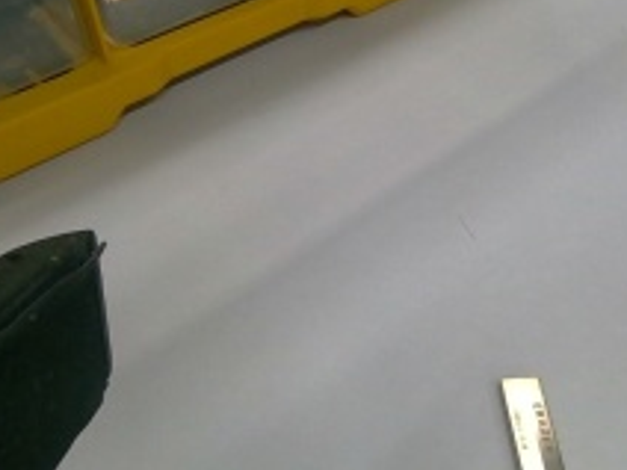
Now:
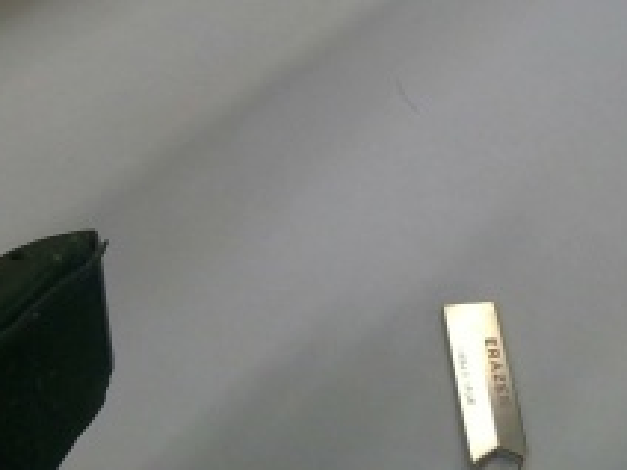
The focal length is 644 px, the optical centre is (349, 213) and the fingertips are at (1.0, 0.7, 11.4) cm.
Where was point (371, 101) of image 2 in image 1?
[438, 230]
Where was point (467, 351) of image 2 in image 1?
[520, 412]
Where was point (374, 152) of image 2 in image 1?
[442, 267]
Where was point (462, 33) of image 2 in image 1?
[507, 182]
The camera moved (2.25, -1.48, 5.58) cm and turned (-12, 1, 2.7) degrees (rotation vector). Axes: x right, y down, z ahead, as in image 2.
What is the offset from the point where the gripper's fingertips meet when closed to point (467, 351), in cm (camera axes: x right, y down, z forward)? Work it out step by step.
Same point in image 1: (520, 412)
Lens distortion: small
Without the rotation = (520, 412) rotated by (12, -1, -2.7) degrees = (507, 263)
Shift in y = 263 - 351 = -88 px
Pixels from centre = 263 - 213 = 50 px
Depth = (focal length × move down - pixels from centre × move ahead) / shift = (644 × (-1.48) - 50 × 5.58) / (-88) = (-953.12 - 279) / (-88) = -1232.12 / (-88) = 14.0 cm
Right of the camera = (x - centre x) × depth / focal length = (467 - 349) × 14.0 / 644 = 2.6 cm
Down from the camera = (y - centre y) × depth / focal length = (351 - 213) × 14.0 / 644 = 3.0 cm
Offset = (right, down, depth) - fingertips = (2.6, 3.0, 14.0) - (1.0, 0.7, 11.4) = (1.6, 2.3, 2.6) cm
Between the fingers? no
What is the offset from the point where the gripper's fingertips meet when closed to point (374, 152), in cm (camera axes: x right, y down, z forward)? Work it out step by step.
Same point in image 1: (442, 267)
Lens distortion: small
Without the rotation = (442, 267) rotated by (12, -1, -2.7) degrees = (430, 127)
Shift in x = 430 - 374 = 56 px
Pixels from centre = 430 - 349 = 81 px
Depth = (focal length × move right - pixels from centre × move ahead) / shift = (644 × 2.25 - 81 × 5.58) / 56 = (1449 - 451.98) / 56 = 997.02 / 56 = 17.8 cm
Right of the camera = (x - centre x) × depth / focal length = (374 - 349) × 17.8 / 644 = 0.7 cm
Down from the camera = (y - centre y) × depth / focal length = (152 - 213) × 17.8 / 644 = -1.7 cm
Offset = (right, down, depth) - fingertips = (0.7, -1.7, 17.8) - (1.0, 0.7, 11.4) = (-0.3, -2.4, 6.4) cm
Between the fingers? no
